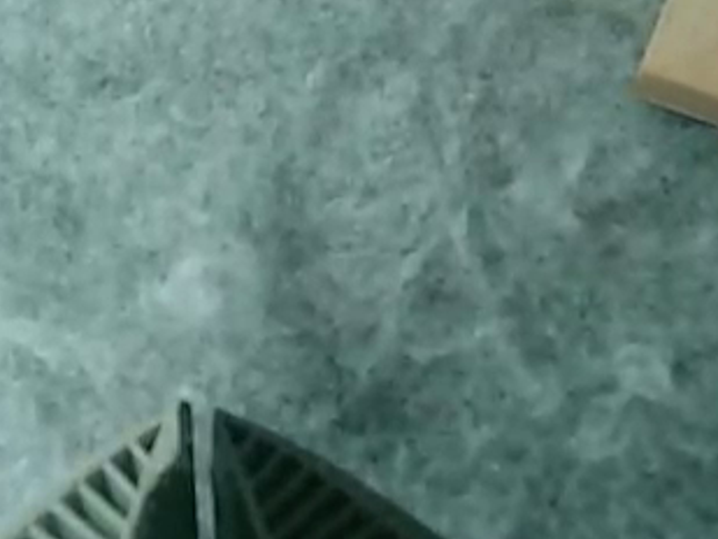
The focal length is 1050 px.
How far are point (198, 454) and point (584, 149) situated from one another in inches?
2.56

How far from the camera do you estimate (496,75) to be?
146mm

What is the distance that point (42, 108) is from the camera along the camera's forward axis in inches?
6.09

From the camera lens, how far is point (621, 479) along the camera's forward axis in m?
0.136

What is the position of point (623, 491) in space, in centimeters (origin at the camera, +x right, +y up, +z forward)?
(3.3, -2.8, 13.5)

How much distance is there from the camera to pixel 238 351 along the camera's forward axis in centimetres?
14.3

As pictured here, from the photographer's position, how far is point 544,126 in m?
0.143

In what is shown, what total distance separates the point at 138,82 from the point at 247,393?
49 millimetres

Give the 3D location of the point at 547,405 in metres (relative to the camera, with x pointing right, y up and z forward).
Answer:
(0.024, -0.017, 0.137)

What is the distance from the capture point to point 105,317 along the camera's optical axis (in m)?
0.148

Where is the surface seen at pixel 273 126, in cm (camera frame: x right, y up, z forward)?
(-1.2, 2.0, 15.0)

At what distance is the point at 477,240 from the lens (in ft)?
0.459

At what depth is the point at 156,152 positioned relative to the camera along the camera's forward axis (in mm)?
151

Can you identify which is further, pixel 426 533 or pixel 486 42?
pixel 486 42

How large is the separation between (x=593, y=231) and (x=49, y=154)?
0.078 m

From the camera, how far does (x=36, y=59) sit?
156 mm

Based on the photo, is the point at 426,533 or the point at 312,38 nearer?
the point at 426,533

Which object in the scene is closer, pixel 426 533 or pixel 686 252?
pixel 426 533

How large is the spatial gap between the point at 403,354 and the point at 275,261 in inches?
0.86

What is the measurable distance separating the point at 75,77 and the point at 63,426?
0.169 ft
